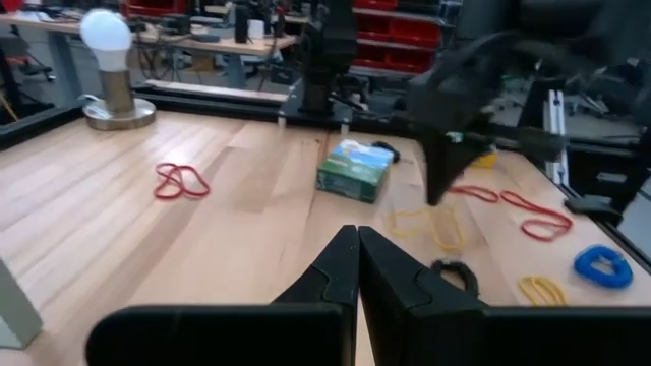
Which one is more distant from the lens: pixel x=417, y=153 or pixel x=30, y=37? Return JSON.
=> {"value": "pixel x=30, y=37"}
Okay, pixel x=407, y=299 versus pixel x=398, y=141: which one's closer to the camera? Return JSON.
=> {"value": "pixel x=407, y=299"}
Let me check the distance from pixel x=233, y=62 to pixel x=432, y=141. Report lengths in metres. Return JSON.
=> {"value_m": 2.093}
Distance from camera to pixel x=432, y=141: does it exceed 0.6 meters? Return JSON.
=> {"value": false}
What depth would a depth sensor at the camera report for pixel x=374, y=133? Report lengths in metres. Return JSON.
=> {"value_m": 0.569}
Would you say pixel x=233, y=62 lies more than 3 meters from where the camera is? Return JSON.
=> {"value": false}
